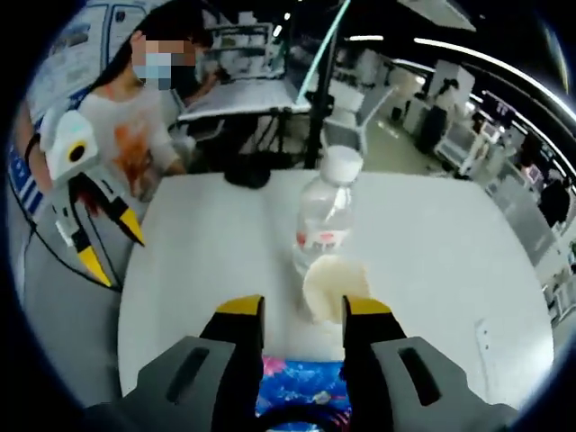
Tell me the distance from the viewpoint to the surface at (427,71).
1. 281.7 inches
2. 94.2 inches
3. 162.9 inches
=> 2.
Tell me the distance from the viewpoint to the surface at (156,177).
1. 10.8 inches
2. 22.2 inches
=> 2.
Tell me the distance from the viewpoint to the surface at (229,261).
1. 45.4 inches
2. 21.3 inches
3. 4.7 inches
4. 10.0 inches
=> 4.
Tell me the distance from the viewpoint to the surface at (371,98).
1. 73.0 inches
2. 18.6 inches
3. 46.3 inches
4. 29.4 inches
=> 3.
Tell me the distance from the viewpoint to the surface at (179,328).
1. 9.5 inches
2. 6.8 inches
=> 2.
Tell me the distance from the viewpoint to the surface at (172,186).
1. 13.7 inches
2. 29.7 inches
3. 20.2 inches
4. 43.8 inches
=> 1.
